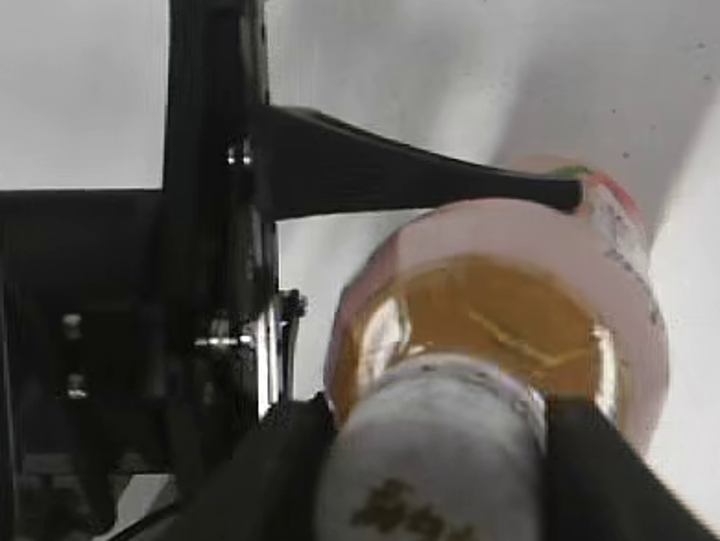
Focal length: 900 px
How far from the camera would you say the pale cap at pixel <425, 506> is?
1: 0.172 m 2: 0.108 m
2: 0.108 m
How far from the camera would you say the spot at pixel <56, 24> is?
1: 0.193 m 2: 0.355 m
2: 0.355 m
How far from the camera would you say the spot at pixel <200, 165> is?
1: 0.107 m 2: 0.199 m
2: 0.199 m
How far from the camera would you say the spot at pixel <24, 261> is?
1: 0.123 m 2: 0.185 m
2: 0.185 m
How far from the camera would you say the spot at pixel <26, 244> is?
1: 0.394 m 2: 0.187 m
2: 0.187 m
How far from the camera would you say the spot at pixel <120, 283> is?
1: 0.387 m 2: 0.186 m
2: 0.186 m
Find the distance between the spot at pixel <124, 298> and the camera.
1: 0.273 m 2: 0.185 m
2: 0.185 m
